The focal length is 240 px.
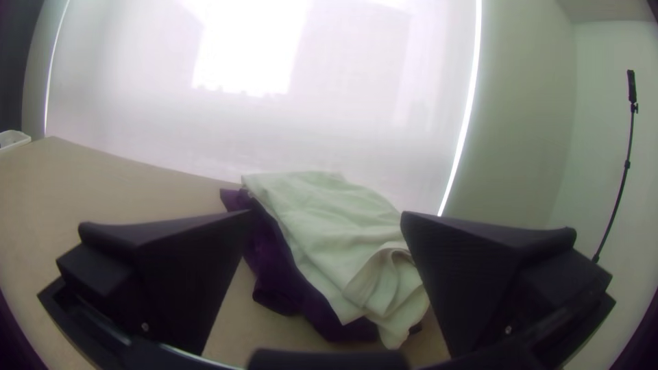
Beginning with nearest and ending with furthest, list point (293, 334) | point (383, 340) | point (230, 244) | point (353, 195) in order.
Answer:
point (230, 244) → point (383, 340) → point (293, 334) → point (353, 195)

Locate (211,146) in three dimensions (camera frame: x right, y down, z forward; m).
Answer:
(-0.343, -0.032, 0.625)

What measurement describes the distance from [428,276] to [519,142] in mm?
638

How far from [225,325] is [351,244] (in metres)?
0.152

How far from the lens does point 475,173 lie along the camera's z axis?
25.76 inches

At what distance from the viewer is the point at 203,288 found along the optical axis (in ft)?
0.202

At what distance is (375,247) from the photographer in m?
0.211

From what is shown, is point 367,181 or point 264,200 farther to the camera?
point 367,181

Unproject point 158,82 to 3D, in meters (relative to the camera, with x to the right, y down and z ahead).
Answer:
(-0.530, -0.231, 0.562)

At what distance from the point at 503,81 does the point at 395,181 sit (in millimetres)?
486

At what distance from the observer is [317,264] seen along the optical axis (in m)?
0.197

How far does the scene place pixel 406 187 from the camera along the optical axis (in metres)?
0.737

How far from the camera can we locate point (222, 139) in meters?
0.626

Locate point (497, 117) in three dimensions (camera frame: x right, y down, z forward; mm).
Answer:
(513, -121, 581)

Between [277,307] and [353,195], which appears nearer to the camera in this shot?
[277,307]

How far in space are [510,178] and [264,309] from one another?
0.653 meters

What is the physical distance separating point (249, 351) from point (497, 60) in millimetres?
893

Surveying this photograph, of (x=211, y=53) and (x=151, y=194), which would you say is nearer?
(x=151, y=194)

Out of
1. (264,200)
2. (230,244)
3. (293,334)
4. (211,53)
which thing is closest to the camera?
(230,244)

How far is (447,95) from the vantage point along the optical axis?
691 millimetres

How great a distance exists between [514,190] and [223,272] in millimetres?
682

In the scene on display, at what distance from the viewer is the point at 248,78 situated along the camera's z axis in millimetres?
604

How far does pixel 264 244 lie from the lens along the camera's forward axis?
254 millimetres
